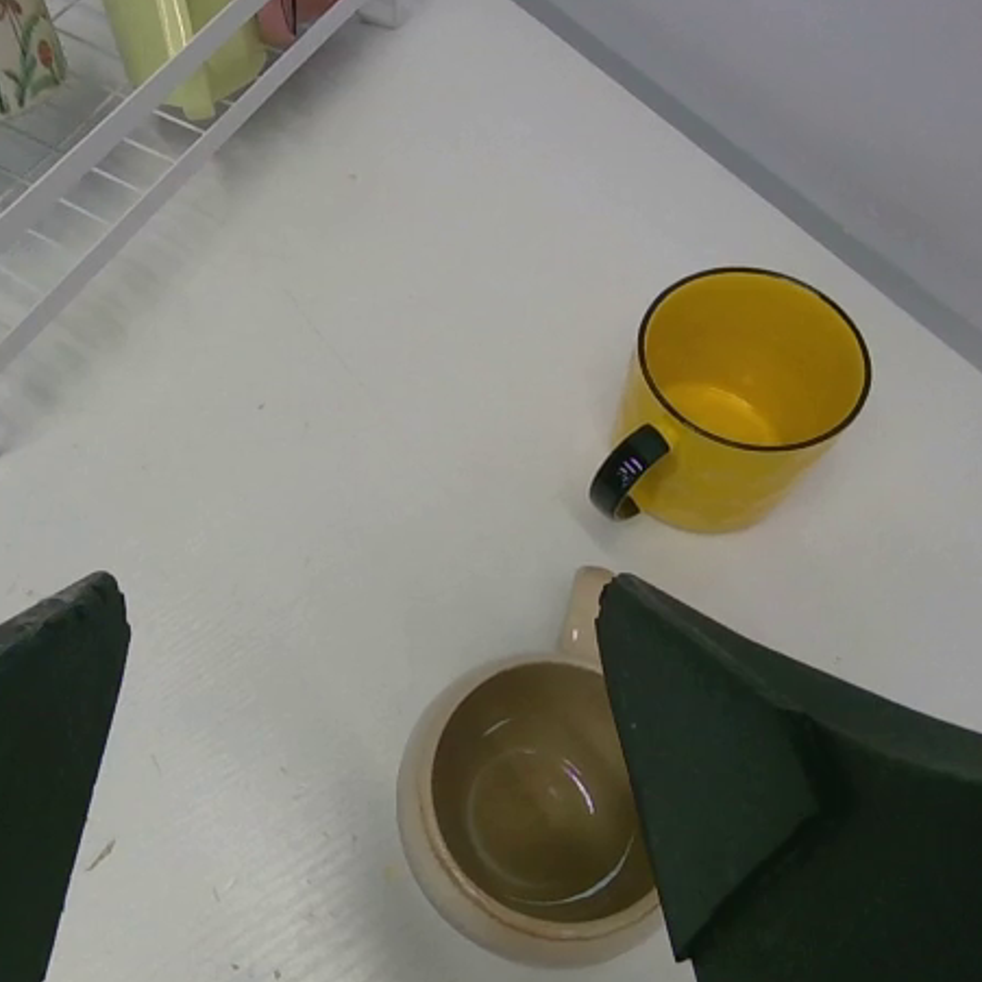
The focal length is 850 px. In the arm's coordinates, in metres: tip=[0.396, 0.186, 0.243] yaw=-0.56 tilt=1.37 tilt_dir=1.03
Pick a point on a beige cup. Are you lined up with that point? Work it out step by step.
Beige cup: pixel (514, 800)
Spot straight below the gripper: (402, 758)
Offset right in the picture ≈ 0.042 m
Offset up in the picture ≈ -0.004 m
Picture right, in the arm's axes = (cos(yaw), sin(yaw)) = (cos(-0.56), sin(-0.56)) = (0.847, -0.531)
Picture up, in the arm's axes = (-sin(yaw), cos(yaw)) = (0.531, 0.847)
Move = offset right × picture right + offset up × picture up = 0.042 × (0.847, -0.531) + (-0.004) × (0.531, 0.847) = (0.033, -0.026) m
New position = tip + move = (0.396, 0.186) + (0.033, -0.026) = (0.429, 0.160) m
Distance to move = √(0.033² + (-0.026)²) = 0.042 m
Lined up (within 0.02 m)? 0.042 ≥ 0.02, so no
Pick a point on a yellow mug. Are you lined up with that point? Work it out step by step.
Yellow mug: pixel (752, 366)
Spot straight below the gripper: (402, 758)
Offset right in the picture ≈ 0.160 m
Offset up in the picture ≈ 0.178 m
Picture right, in the arm's axes = (cos(yaw), sin(yaw)) = (cos(-0.56), sin(-0.56)) = (0.847, -0.531)
Picture up, in the arm's axes = (-sin(yaw), cos(yaw)) = (0.531, 0.847)
Move = offset right × picture right + offset up × picture up = 0.160 × (0.847, -0.531) + 0.178 × (0.531, 0.847) = (0.230, 0.066) m
New position = tip + move = (0.396, 0.186) + (0.230, 0.066) = (0.626, 0.252) m
Distance to move = √(0.230² + 0.066²) = 0.239 m
Lined up (within 0.02 m)? 0.239 ≥ 0.02, so no
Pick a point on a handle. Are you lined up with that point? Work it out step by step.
Handle: pixel (641, 451)
Spot straight below the gripper: (402, 758)
Offset right in the picture ≈ 0.093 m
Offset up in the picture ≈ 0.113 m
Picture right, in the arm's axes = (cos(yaw), sin(yaw)) = (cos(-0.56), sin(-0.56)) = (0.847, -0.531)
Picture up, in the arm's axes = (-sin(yaw), cos(yaw)) = (0.531, 0.847)
Move = offset right × picture right + offset up × picture up = 0.093 × (0.847, -0.531) + 0.113 × (0.531, 0.847) = (0.139, 0.046) m
New position = tip + move = (0.396, 0.186) + (0.139, 0.046) = (0.535, 0.232) m
Distance to move = √(0.139² + 0.046²) = 0.146 m
Lined up (within 0.02 m)? 0.146 ≥ 0.02, so no
